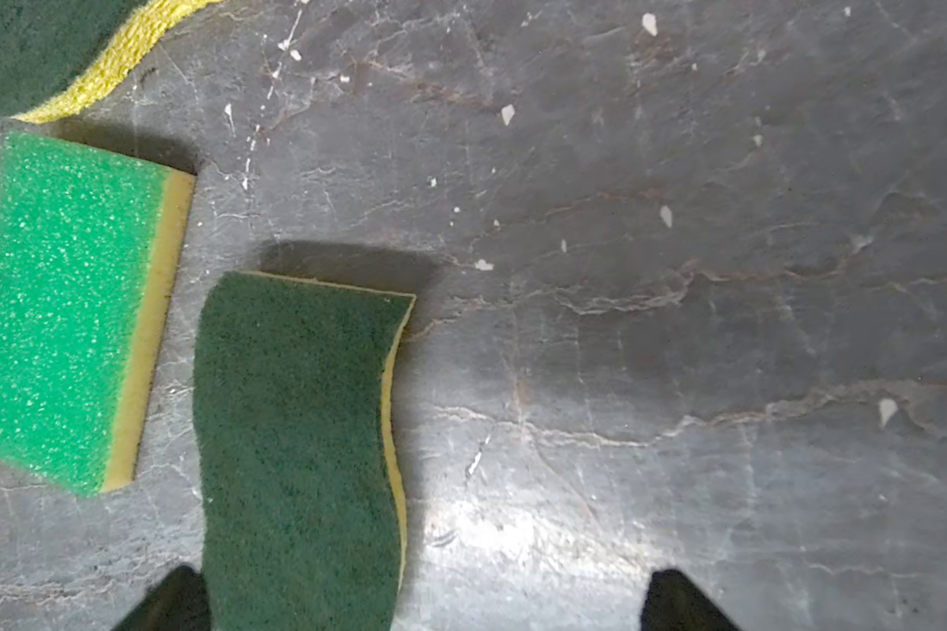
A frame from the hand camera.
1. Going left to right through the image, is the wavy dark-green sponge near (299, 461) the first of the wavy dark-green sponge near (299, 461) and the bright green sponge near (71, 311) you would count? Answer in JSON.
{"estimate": "no"}
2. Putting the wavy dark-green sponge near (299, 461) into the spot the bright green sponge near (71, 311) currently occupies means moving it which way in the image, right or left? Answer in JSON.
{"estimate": "left"}
